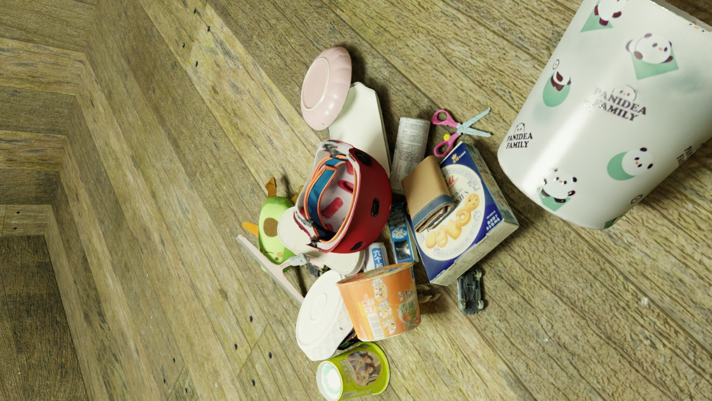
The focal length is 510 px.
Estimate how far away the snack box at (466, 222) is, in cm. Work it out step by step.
Endpoints: (464, 142), (439, 285)
Physical size ~ 25.0 cm
Apparent size = sqrt((464 - 439)**2 + (285 - 142)**2) = 145 px
Depth = focal length * physical size / apparent size = 510 * 25.0 / 145 = 87.9 cm
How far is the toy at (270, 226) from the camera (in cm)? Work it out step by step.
Endpoints: (273, 177), (273, 263)
Physical size ~ 21.0 cm
Apparent size = 263 - 177 = 86 px
Depth = focal length * physical size / apparent size = 510 * 21.0 / 86 = 124.5 cm
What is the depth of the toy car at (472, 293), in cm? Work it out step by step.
Endpoints: (472, 266), (475, 313)
Physical size ~ 8.3 cm
Apparent size = sqrt((475 - 472)**2 + (313 - 266)**2) = 47 px
Depth = focal length * physical size / apparent size = 510 * 8.3 / 47 = 90.1 cm
